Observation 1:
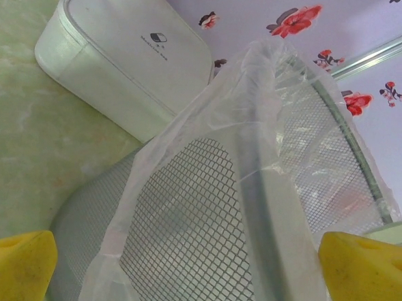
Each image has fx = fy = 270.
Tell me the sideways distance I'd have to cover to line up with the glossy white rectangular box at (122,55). 8.7cm to the left, approximately.
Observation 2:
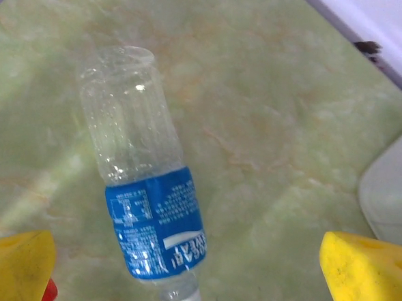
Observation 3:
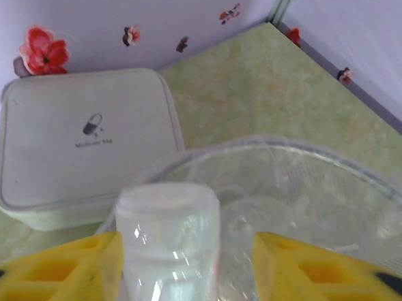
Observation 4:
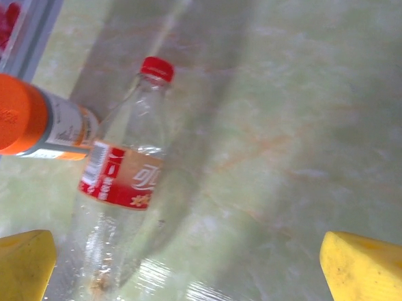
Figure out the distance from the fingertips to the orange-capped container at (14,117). Roughly 13.5cm.
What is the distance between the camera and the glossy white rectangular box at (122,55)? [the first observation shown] Roughly 35.2cm.
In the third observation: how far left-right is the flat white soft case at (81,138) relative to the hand 15.5cm to the left.
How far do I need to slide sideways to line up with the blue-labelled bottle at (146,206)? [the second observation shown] 2.7cm to the left, roughly.
